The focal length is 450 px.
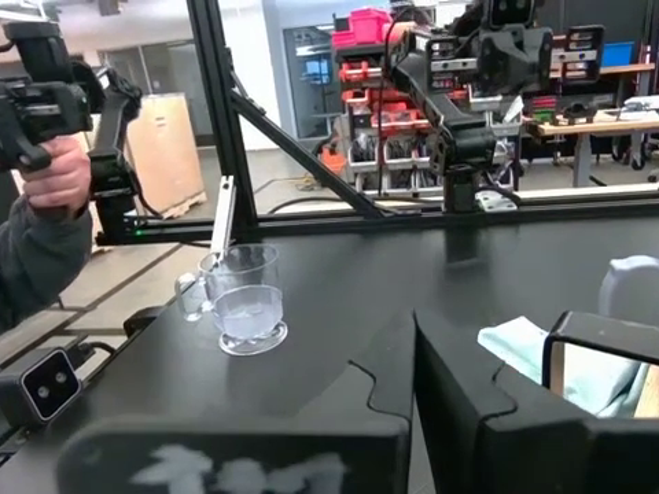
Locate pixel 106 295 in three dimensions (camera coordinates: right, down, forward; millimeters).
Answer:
(-1201, 265, 2508)

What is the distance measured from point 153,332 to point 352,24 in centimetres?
194.1

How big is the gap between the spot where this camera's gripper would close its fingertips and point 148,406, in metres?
0.328

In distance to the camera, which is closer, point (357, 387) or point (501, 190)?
point (357, 387)

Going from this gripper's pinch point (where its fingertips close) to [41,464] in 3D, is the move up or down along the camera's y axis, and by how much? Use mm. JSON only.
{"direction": "down", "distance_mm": 133}

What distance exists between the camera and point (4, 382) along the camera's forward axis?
1.103 feet

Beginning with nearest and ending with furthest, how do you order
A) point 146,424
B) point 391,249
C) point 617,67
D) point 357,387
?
point 146,424, point 357,387, point 391,249, point 617,67

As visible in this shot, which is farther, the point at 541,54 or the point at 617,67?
the point at 617,67

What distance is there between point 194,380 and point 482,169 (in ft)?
1.599

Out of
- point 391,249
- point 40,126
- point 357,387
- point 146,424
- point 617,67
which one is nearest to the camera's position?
point 146,424

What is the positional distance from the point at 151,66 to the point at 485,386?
15.836ft

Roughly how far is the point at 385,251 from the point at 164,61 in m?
4.325

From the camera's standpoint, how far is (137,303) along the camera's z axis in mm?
2359

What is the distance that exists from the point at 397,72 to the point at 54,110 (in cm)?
55.9

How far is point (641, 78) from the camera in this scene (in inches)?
120.55

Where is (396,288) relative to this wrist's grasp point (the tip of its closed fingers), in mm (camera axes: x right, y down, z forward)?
(57, 29, 396)

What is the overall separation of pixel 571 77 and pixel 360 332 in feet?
1.181

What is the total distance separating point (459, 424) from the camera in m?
0.067

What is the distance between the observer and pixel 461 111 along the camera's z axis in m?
0.660

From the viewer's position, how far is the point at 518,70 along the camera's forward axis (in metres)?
0.414

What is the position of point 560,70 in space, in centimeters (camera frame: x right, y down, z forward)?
(25.1, -19.1, 46.0)

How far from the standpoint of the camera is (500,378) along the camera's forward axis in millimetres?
66

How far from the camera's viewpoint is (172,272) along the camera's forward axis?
2718mm

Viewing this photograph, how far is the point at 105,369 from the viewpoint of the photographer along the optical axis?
16.90 inches

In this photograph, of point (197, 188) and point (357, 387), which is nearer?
point (357, 387)

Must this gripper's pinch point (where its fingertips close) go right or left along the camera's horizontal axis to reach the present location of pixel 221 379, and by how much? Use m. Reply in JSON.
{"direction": "left", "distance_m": 0.112}

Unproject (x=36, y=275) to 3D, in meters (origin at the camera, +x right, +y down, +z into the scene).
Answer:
(-0.326, 0.032, 0.523)
